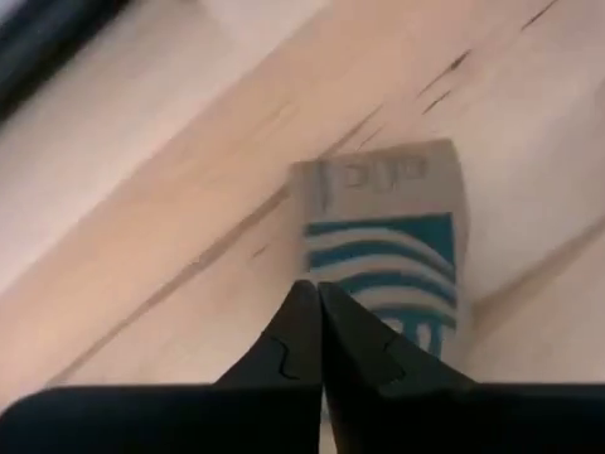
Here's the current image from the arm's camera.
<question>What's the range from the camera to the flat brown paper scrap at (388, 246)? Answer in a sentence.</question>
<answer>Measured from the camera, the flat brown paper scrap at (388, 246) is 14 cm away.</answer>
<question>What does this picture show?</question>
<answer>A blurry view of a black gripper above a small brown piece with a teal and pale striped design, lying on a pale wooden surface.</answer>
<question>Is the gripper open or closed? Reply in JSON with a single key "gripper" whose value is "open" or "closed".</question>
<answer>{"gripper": "closed"}</answer>
<question>Judging by depth only, is the pale wooden bench at (129, 216) nearer to the viewer than the surface at (333, 215)?</question>
<answer>no</answer>
